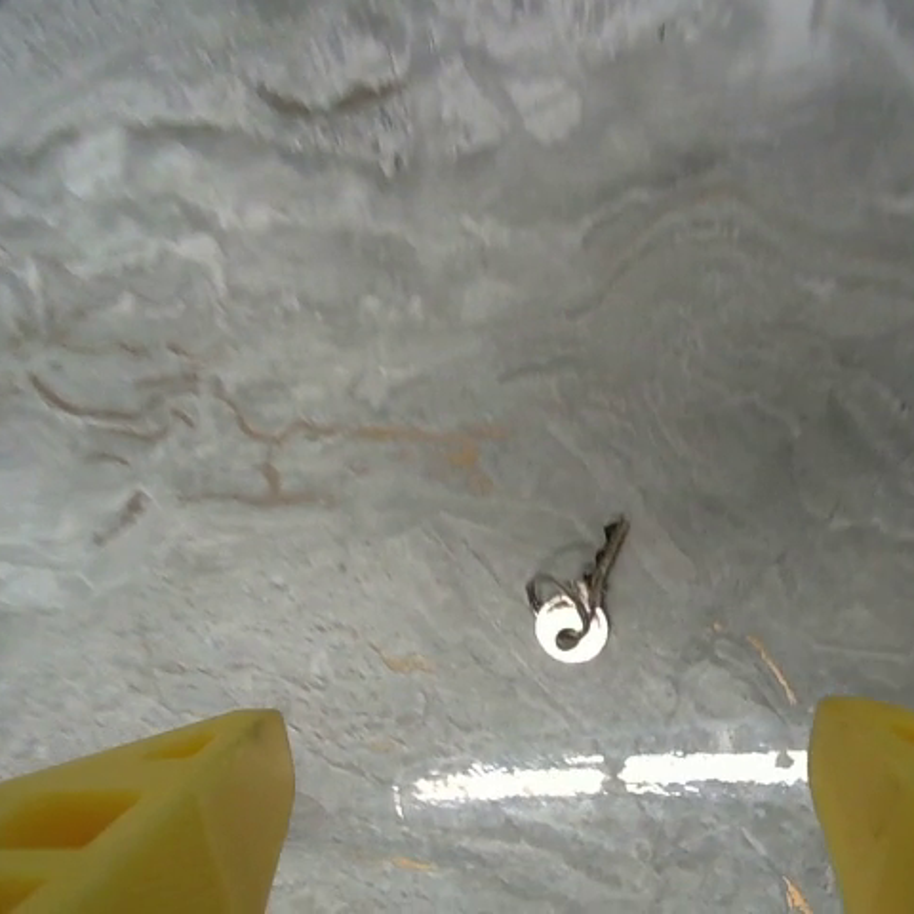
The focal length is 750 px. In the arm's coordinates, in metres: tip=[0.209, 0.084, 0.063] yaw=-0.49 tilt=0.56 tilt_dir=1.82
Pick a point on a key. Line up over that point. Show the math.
Key: at (581, 596)
Where the gripper would land: (656, 630)
Error right in the picture: about -0.014 m
Error up in the picture: about 0.006 m
Picture right, in the arm's axes = (cos(yaw), sin(yaw)) = (cos(-0.49), sin(-0.49)) = (0.882, -0.471)
Picture up, in the arm's axes = (-sin(yaw), cos(yaw)) = (0.471, 0.882)
Move = error right * picture right + error up * picture up = -0.014 * (0.882, -0.471) + 0.006 * (0.471, 0.882) = (-0.010, 0.012) m
Goal = tip + move = (0.209, 0.084) + (-0.010, 0.012) = (0.199, 0.096) m
Length of the move = sqrt((-0.010)^2 + 0.012^2) = 0.016 m
Lined up already (within 0.02 m)? 0.016 < 0.02, so yes
